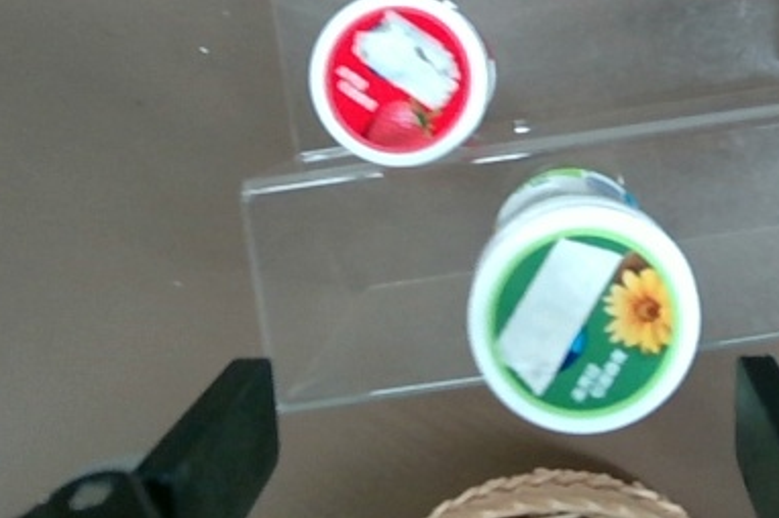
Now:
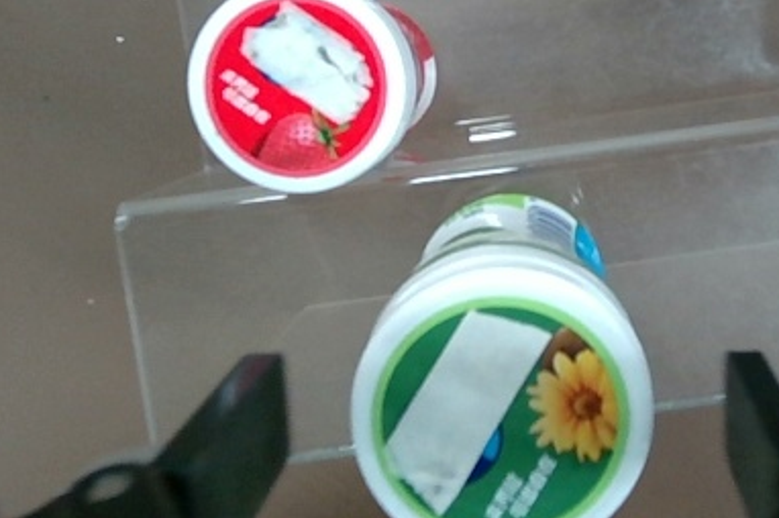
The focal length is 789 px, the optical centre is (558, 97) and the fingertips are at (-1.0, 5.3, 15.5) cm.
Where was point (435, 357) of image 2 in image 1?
[533, 275]
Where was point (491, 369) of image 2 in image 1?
[576, 283]
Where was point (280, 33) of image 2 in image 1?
[385, 36]
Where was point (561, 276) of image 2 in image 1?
[628, 214]
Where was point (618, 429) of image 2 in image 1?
[672, 329]
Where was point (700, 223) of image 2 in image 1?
[726, 192]
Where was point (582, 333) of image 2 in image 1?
[644, 255]
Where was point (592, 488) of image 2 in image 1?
[652, 375]
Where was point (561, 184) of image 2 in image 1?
[609, 161]
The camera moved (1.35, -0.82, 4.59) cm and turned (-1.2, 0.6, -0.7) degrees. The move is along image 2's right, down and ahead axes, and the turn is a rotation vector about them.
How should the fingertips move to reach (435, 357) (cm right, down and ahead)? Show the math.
In image 1: (533, 275)
Lens distortion: small
With the camera's turn undone = (533, 275) rotated by (1.2, -0.6, 0.7) degrees = (523, 257)
Parallax in y = 257 − 357 = -100 px
Pixels from centre = 257 − 97 = 160 px
Depth = (focal length × move down − pixels from centre × move ahead) / parallax = (789 × (-0.82) − 160 × 4.59) / (-100) = (-646.98 − 734.4) / (-100) = -1381.38 / (-100) = 13.8 cm
Right of the camera = (x − centre x) × depth / focal length = (435 − 558) × 13.8 / 789 = -2.2 cm
Down from the camera = (y − centre y) × depth / focal length = (357 − 97) × 13.8 / 789 = 4.5 cm
Offset = (right, down, depth) − fingertips = (-2.2, 4.5, 13.8) − (-1.0, 5.3, 15.5) = (-1.2, -0.8, -1.7) cm
If I closed now, would that point be between the fingertips? yes
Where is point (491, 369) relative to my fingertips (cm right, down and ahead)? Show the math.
In image 1: (576, 283)
Lens distortion: small
With the camera's turn undone = (576, 283) rotated by (1.2, -0.6, 0.7) degrees = (566, 266)
Parallax in y = 266 − 369 = -103 px
Pixels from centre = 266 − 97 = 169 px
Depth = (focal length × move down − pixels from centre × move ahead) / parallax = (789 × (-0.82) − 169 × 4.59) / (-103) = (-646.98 − 775.71) / (-103) = -1422.69 / (-103) = 13.8 cm
Right of the camera = (x − centre x) × depth / focal length = (491 − 558) × 13.8 / 789 = -1.2 cm
Down from the camera = (y − centre y) × depth / focal length = (369 − 97) × 13.8 / 789 = 4.8 cm
Offset = (right, down, depth) − fingertips = (-1.2, 4.8, 13.8) − (-1.0, 5.3, 15.5) = (-0.2, -0.5, -1.7) cm
If I closed now, would that point be between the fingertips? yes
